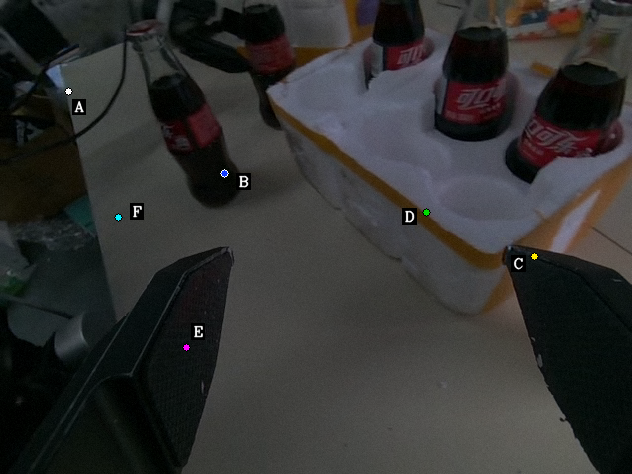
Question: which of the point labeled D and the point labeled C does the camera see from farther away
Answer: the point labeled D

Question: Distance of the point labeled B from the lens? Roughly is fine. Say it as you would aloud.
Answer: three hundred seventy-eight millimetres

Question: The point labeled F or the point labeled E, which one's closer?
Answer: the point labeled E

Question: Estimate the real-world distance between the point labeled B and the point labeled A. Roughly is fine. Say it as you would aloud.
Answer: four hundred forty-seven millimetres

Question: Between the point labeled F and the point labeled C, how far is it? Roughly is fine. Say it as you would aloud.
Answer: four hundred twenty-five millimetres

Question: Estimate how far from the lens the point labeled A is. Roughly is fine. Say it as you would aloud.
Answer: six hundred thirty-four millimetres

